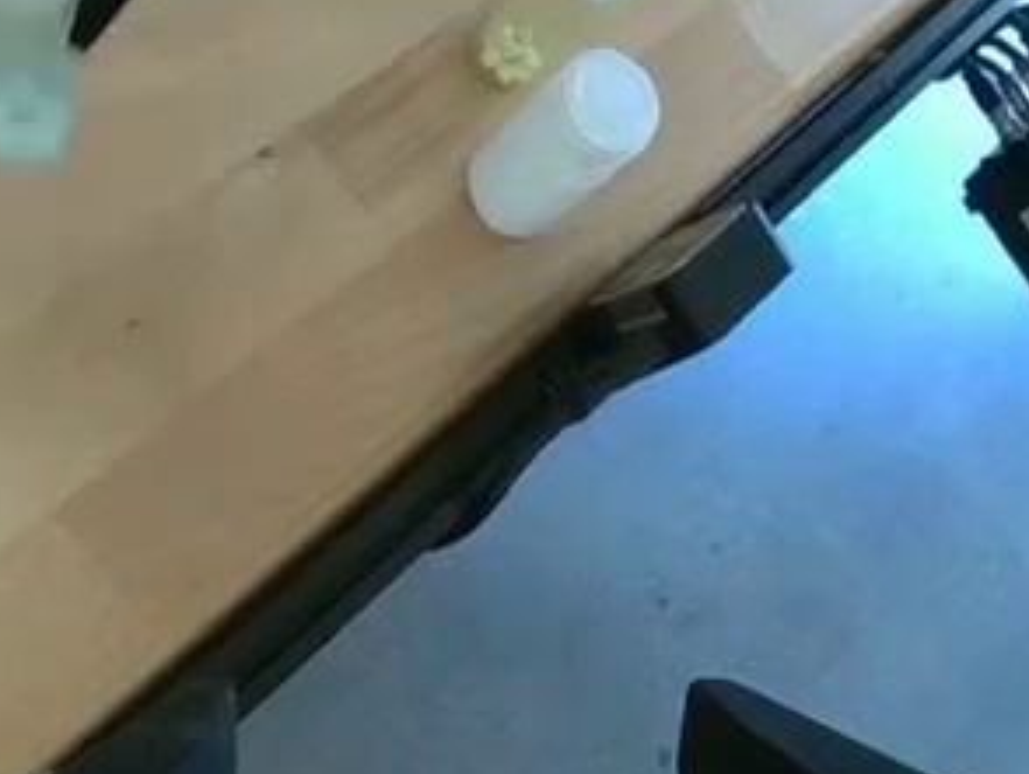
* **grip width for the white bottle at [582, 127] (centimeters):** 3.3
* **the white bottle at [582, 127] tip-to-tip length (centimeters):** 6.4
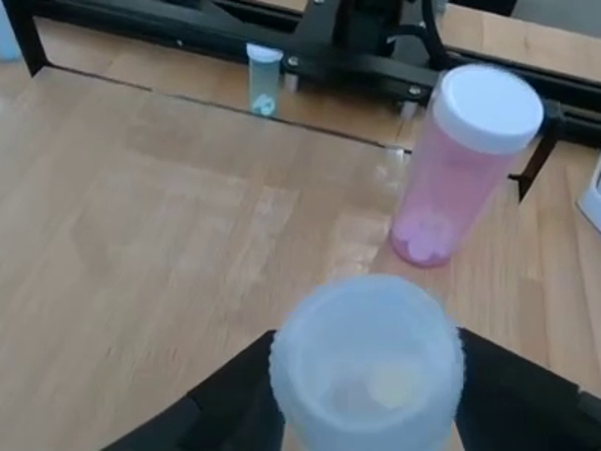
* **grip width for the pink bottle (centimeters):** 2.4
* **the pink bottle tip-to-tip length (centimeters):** 6.4
